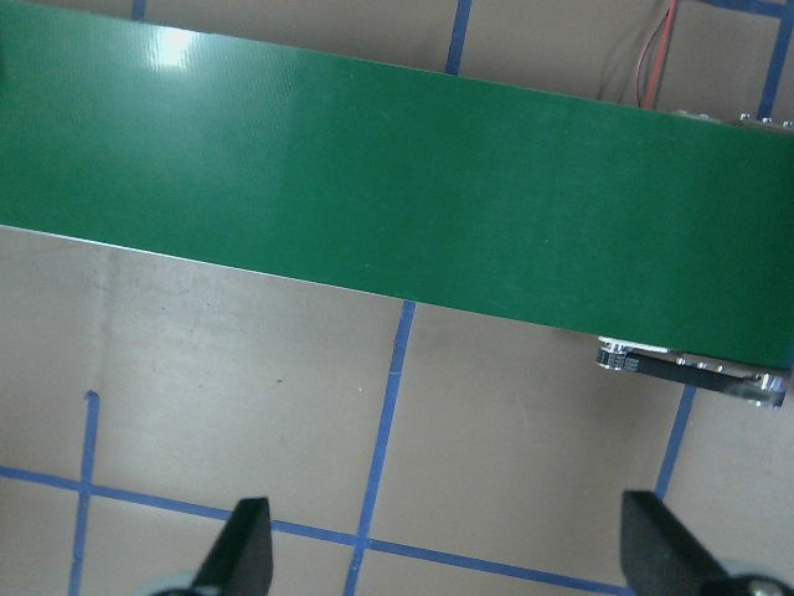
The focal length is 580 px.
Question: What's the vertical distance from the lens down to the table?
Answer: About 0.458 meters.

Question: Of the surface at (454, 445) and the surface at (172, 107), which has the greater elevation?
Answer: The surface at (172, 107).

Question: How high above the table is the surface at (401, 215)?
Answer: About 0.072 meters.

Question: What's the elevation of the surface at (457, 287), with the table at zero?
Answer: About 0.073 meters.

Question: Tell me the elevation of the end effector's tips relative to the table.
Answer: About 0.310 meters.

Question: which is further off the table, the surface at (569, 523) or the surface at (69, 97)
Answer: The surface at (69, 97).

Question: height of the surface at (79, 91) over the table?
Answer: About 0.071 meters.

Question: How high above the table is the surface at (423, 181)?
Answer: About 0.072 meters.

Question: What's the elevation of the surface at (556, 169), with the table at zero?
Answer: About 0.073 meters.

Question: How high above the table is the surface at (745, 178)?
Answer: About 0.072 meters.

